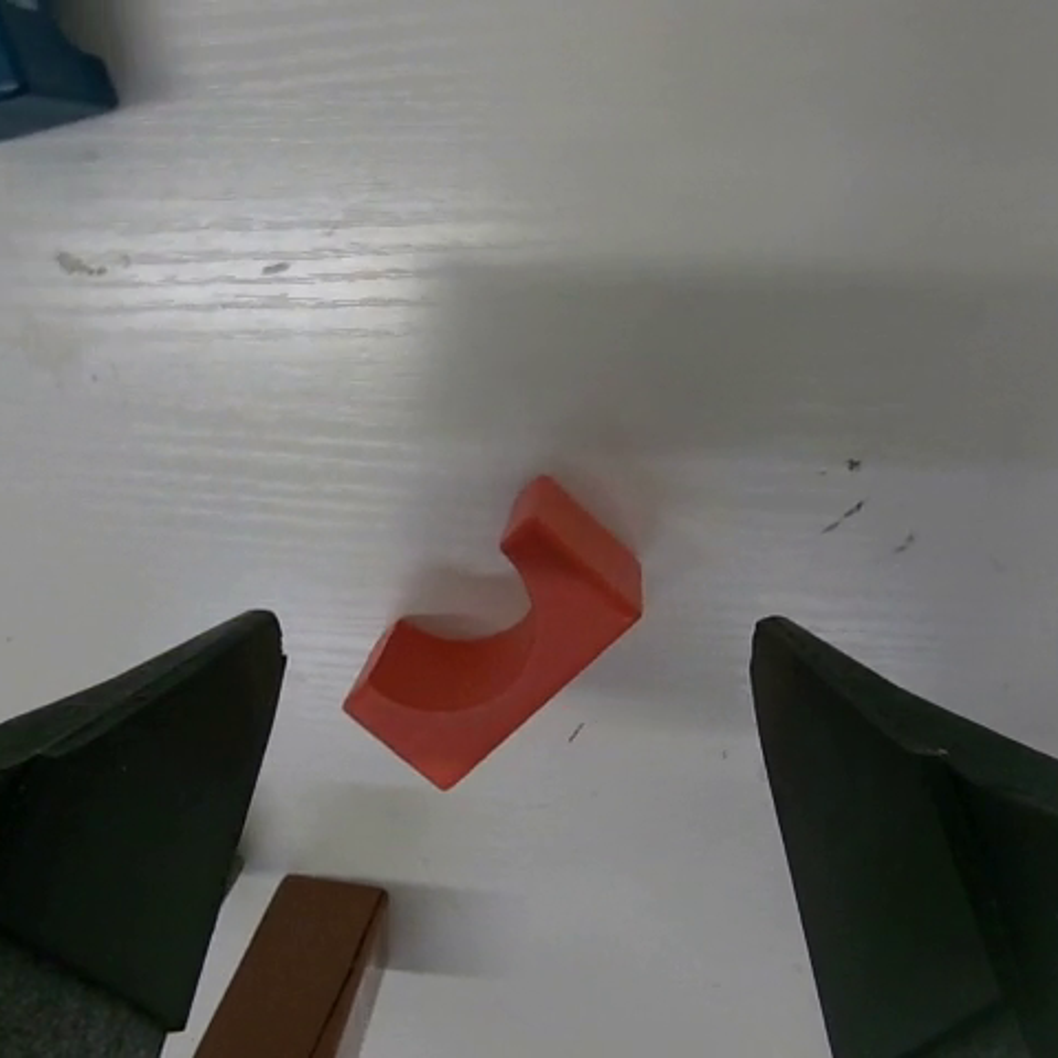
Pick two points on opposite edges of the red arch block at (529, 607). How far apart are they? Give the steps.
Physical span ≈ 6.3 cm
Edges: (394, 750), (604, 530)
Span in pixels = sqrt((604 - 394)^2 + (750 - 530)^2) = 304 px
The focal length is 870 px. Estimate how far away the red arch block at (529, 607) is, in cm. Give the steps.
Depth = focal length * physical span / span in pixels = 870 * 6.3 / 304 = 18.0 cm
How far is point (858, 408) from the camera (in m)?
0.177
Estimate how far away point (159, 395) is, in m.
0.188
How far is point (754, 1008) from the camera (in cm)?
23.5
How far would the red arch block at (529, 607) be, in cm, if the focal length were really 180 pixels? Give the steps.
Depth = focal length * physical span / span in pixels = 180 * 6.3 / 304 = 3.7 cm
